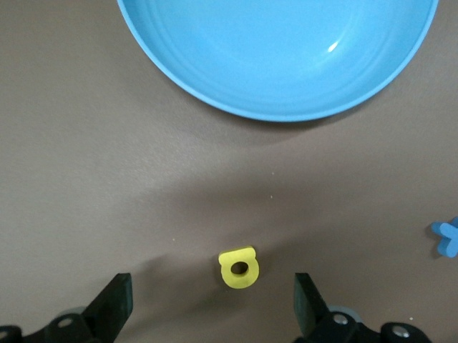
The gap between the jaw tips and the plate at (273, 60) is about 6 in.
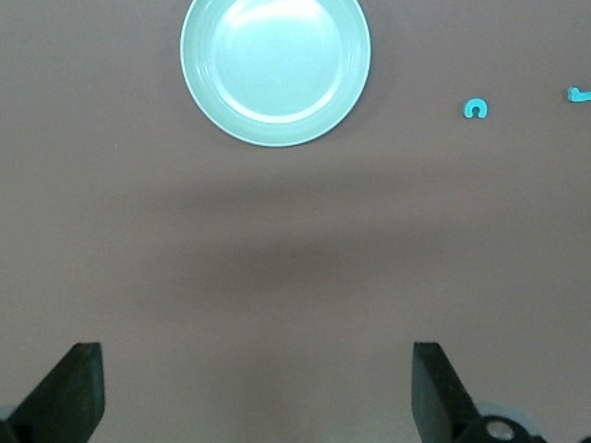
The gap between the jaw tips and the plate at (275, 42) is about 17 in.
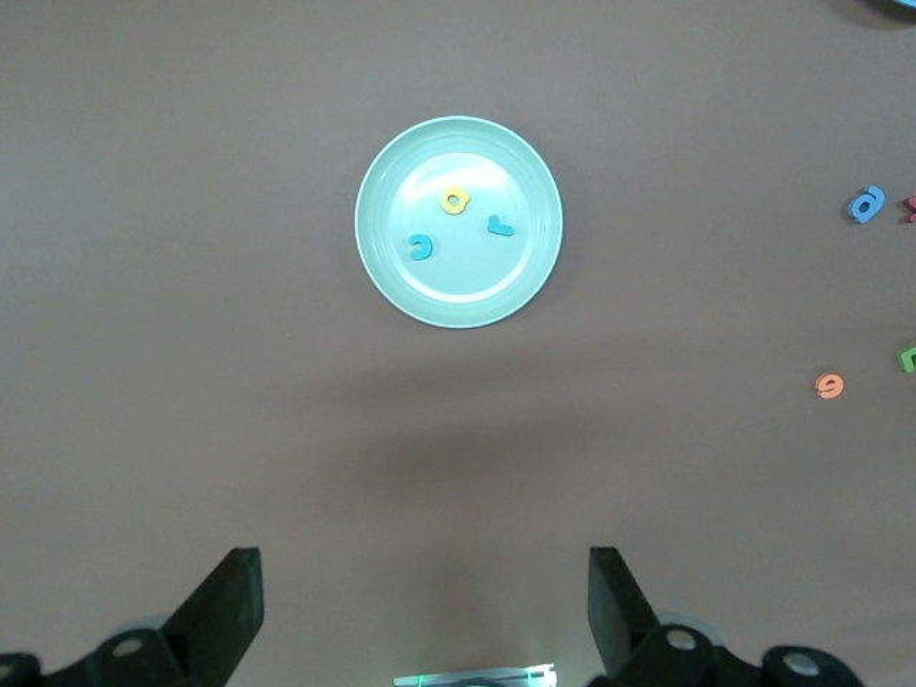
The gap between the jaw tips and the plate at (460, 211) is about 17 in.
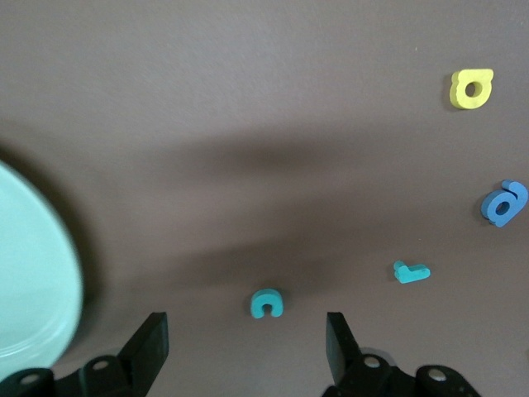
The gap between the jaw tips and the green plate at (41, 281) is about 6 in.
